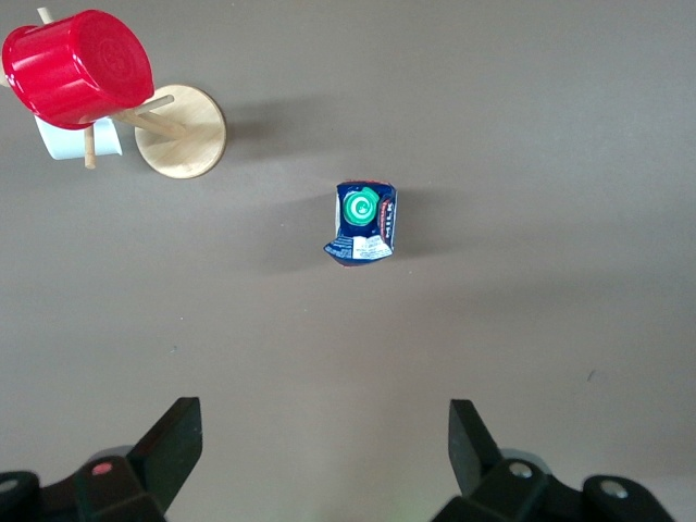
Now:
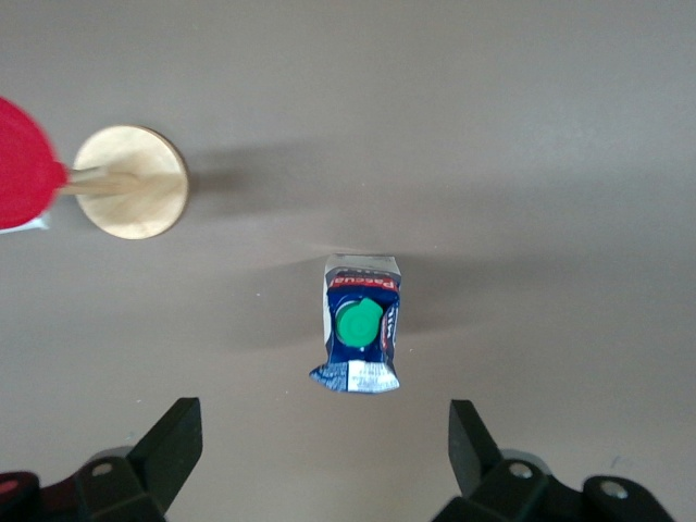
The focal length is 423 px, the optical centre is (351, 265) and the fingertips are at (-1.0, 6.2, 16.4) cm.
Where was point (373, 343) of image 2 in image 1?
[372, 222]
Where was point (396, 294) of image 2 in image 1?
[390, 189]
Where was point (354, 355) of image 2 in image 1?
[357, 232]
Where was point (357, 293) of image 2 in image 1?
[359, 185]
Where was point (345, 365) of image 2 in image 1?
[350, 241]
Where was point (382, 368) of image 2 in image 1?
[378, 239]
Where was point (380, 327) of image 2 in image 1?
[377, 210]
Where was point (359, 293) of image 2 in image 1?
[361, 185]
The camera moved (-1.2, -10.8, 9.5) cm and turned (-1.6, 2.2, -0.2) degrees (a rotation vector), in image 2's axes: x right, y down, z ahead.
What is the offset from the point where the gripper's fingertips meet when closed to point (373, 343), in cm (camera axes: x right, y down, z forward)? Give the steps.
In image 1: (372, 222)
Lens distortion: small
Without the rotation = (372, 222) rotated by (1.6, -2.2, 0.2) degrees = (356, 210)
Parallax in y = 210 − 343 = -133 px
Pixels from centre = 210 − 265 = -55 px
Depth = (focal length × move down − pixels from centre × move ahead) ÷ parallax = (423 × (-10.8) − (-55) × 9.5) ÷ (-133) = (-4568.4 − (-522.5)) ÷ (-133) = -4045.9 ÷ (-133) = 30.4 cm
Right of the camera = (x − centre x) × depth ÷ focal length = (373 − 351) × 30.4 ÷ 423 = 1.6 cm
Down from the camera = (y − centre y) × depth ÷ focal length = (343 − 265) × 30.4 ÷ 423 = 5.6 cm
Offset = (right, down, depth) − fingertips = (1.6, 5.6, 30.4) − (-1.0, 6.2, 16.4) = (2.6, -0.6, 14.0) cm
If I closed now, would that point be between the fingertips? no
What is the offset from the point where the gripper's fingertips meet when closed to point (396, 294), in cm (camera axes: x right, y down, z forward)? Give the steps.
In image 1: (390, 189)
Lens distortion: small
Without the rotation = (390, 189) rotated by (1.6, -2.2, 0.2) degrees = (374, 177)
Parallax in y = 177 − 294 = -117 px
Pixels from centre = 177 − 265 = -88 px
Depth = (focal length × move down − pixels from centre × move ahead) ÷ parallax = (423 × (-10.8) − (-88) × 9.5) ÷ (-117) = (-4568.4 − (-836)) ÷ (-117) = -3732.4 ÷ (-117) = 31.9 cm
Right of the camera = (x − centre x) × depth ÷ focal length = (396 − 351) × 31.9 ÷ 423 = 3.4 cm
Down from the camera = (y − centre y) × depth ÷ focal length = (294 − 265) × 31.9 ÷ 423 = 2.2 cm
Offset = (right, down, depth) − fingertips = (3.4, 2.2, 31.9) − (-1.0, 6.2, 16.4) = (4.4, -4.0, 15.5) cm
If I closed now, would that point be between the fingertips? no
